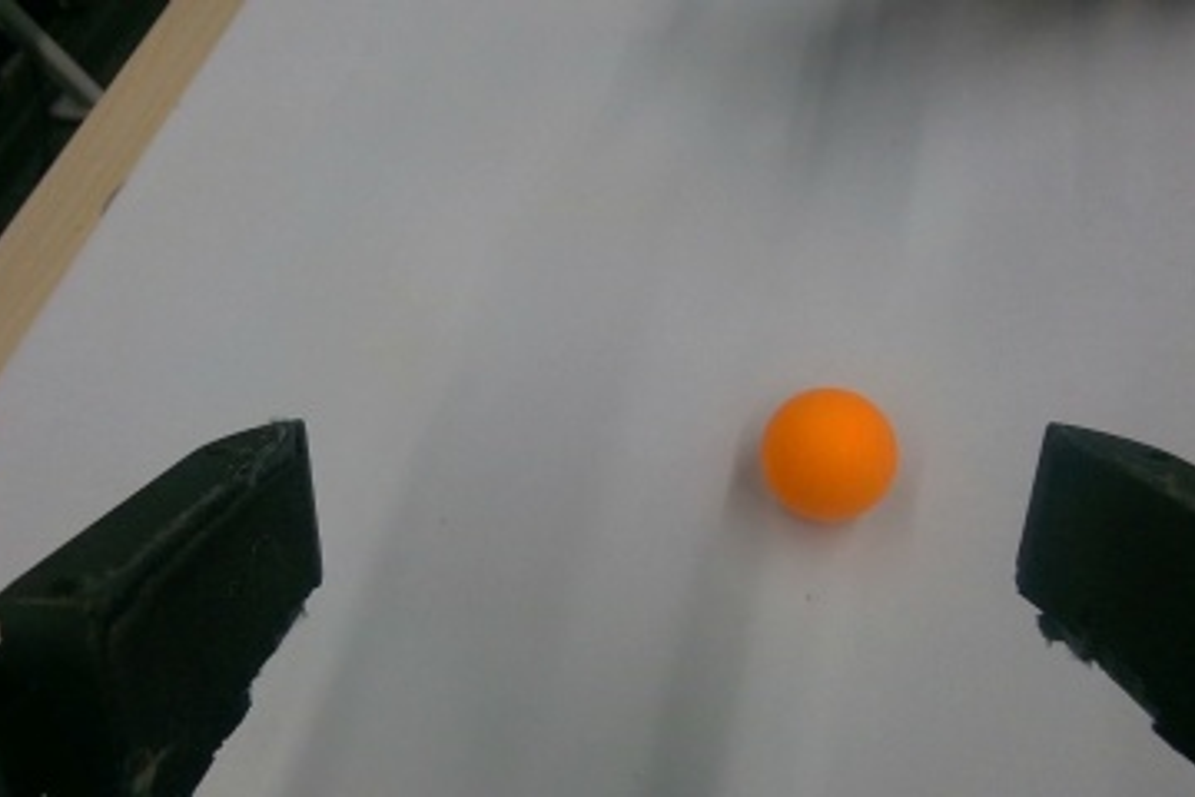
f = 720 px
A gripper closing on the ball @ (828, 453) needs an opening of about 4 cm.
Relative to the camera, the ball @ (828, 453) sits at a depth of 21 cm.
